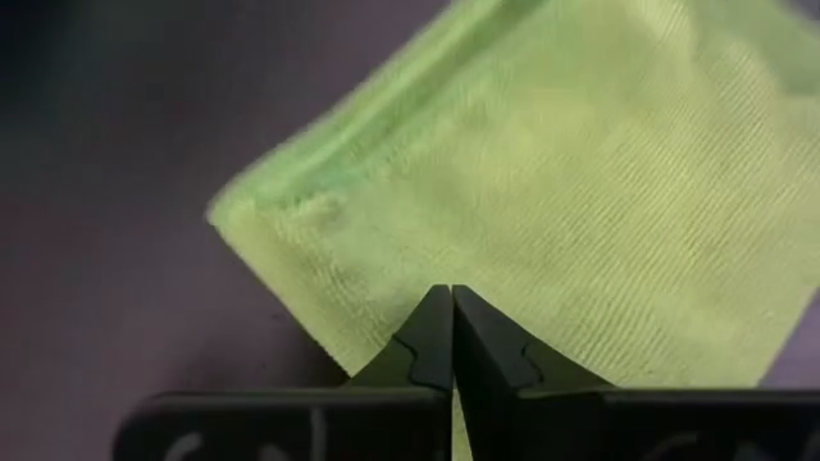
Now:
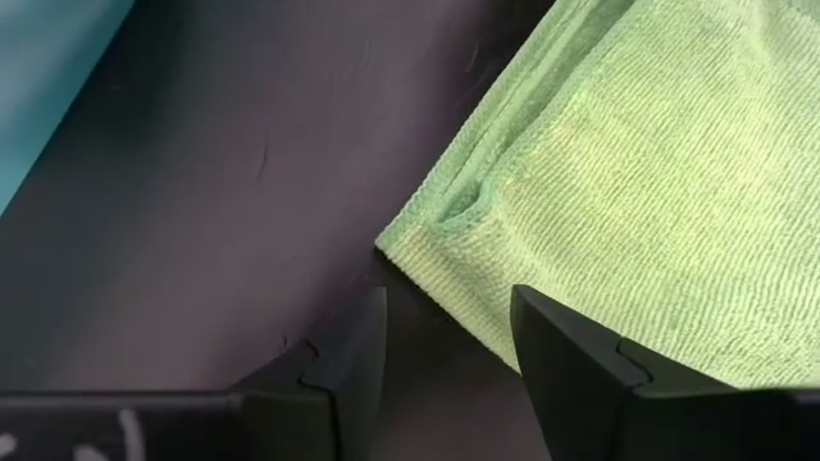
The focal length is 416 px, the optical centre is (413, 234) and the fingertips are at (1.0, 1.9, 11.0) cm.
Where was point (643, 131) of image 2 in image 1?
[550, 140]
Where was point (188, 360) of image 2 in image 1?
out of view
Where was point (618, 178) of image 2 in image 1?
[511, 188]
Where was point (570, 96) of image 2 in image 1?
[469, 89]
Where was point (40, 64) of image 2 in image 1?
out of view
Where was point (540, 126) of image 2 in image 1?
[427, 119]
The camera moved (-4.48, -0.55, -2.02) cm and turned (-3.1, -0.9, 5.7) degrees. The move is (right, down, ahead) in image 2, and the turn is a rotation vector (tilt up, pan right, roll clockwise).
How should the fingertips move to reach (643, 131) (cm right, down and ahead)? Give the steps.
In image 1: (550, 140)
Lens distortion: small
With the camera's turn undone = (550, 140) rotated by (3.1, 0.9, -5.7) degrees = (548, 102)
Shift in x = 548 - 643 = -95 px
Pixels from centre = 548 - 413 = 135 px
Depth = (focal length * move right - pixels from centre * move ahead) / shift = (416 * (-4.48) - 135 * (-2.02)) / (-95) = (-1863.68 - (-272.7)) / (-95) = -1590.98 / (-95) = 16.7 cm
Right of the camera: about 9.4 cm
Down from the camera: about -4.2 cm
From the fingertips = (right, down, depth) - fingertips = (9.4, -4.2, 16.7) - (1.0, 1.9, 11.0) = (8.4, -6.1, 5.7) cm
Between the fingers? no
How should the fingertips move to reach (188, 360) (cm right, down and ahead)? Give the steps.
In image 1: out of view, so can't triangulate
Depth: about 13.3 cm
Right of the camera = (x - centre x) * depth / focal length = (188 - 413) * 13.3 / 416 = -7.2 cm
Down from the camera = (y - centre y) * depth / focal length = (360 - 234) * 13.3 / 416 = 4.0 cm
From the fingertips = (right, down, depth) - fingertips = (-7.2, 4.0, 13.3) - (1.0, 1.9, 11.0) = (-8.2, 2.1, 2.3) cm
Between the fingers? no
